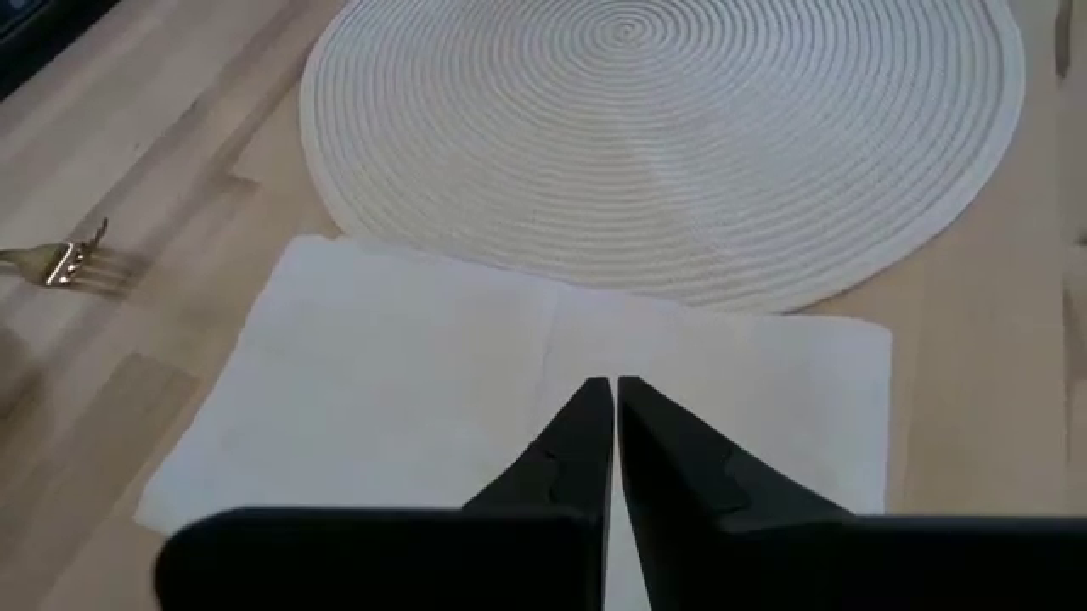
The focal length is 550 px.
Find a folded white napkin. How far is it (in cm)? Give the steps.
Location: (425, 391)
Edge pixels: (214, 386), (891, 365)
Size in pixels = √((891 − 214)² + (386 − 365)²) = 677 px
Actual size ≈ 26.8 cm
Depth = focal length × actual size / size in pixels = 550 × 26.8 / 677 = 21.8 cm
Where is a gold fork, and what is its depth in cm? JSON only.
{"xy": [63, 263], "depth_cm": 27.7}
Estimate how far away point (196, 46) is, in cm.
36.9
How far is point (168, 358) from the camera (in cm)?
24.2
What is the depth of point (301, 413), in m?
0.215
